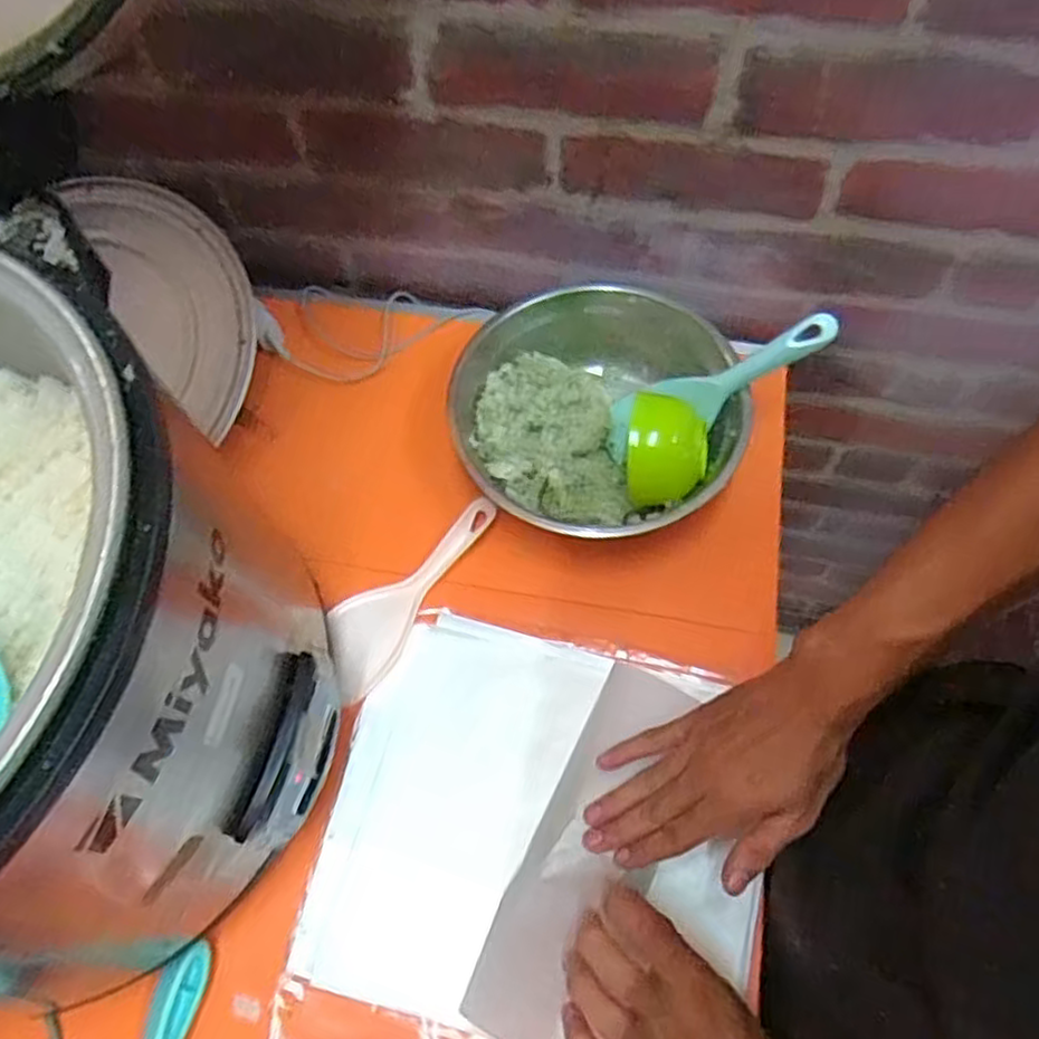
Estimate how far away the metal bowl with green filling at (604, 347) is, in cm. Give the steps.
Opposite edges: (447, 411), (753, 411)
True size ~ 25.4 cm
Size in pixels = 753 - 447 = 306 px
Focal length ~ 770 px
Distance from the camera = focal length * true size / size in pixels = 770 * 25.4 / 306 = 63.9 cm
